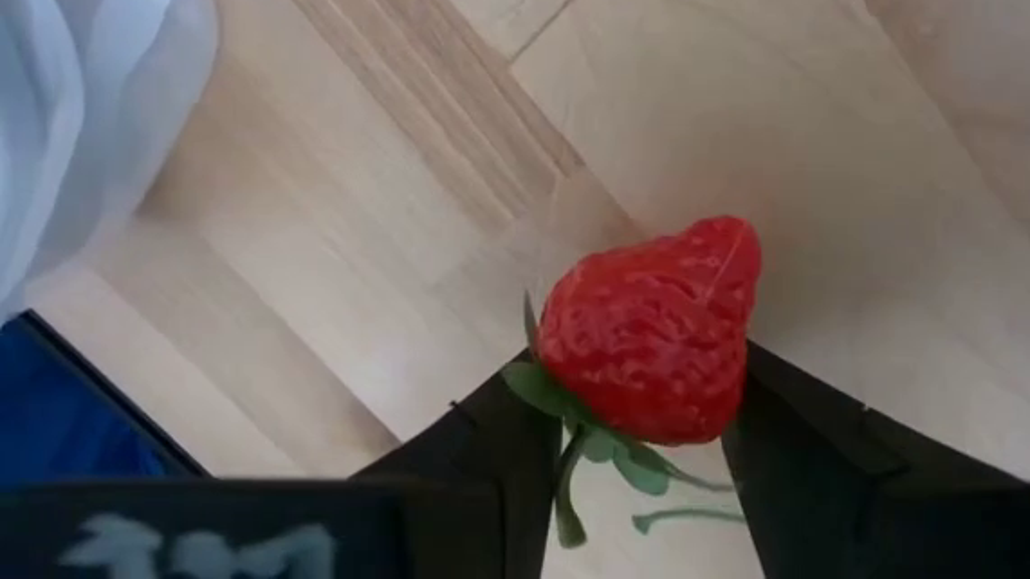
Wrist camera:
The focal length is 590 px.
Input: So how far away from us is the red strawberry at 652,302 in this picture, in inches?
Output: around 3.1 inches
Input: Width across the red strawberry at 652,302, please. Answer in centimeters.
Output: around 2.8 centimeters
